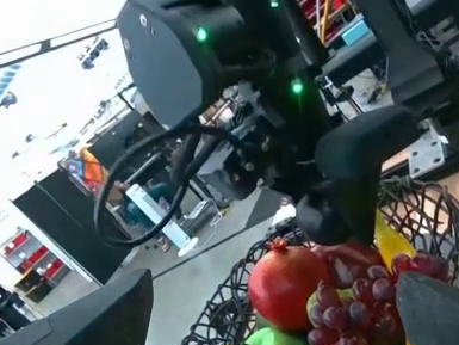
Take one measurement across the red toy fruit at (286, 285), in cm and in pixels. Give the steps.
True size ≈ 7.5 cm
Edge pixels: (270, 321), (303, 248)
Size in the image = sqrt((303 - 270)^2 + (321 - 248)^2) = 80 px
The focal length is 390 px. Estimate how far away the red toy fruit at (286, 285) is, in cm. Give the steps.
Distance from the camera = focal length * true size / size in the image = 390 * 7.5 / 80 = 36.6 cm
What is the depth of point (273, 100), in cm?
27.5
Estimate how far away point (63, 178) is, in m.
4.743
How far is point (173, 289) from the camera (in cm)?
339.9
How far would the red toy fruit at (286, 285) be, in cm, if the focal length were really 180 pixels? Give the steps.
Distance from the camera = focal length * true size / size in the image = 180 * 7.5 / 80 = 16.9 cm
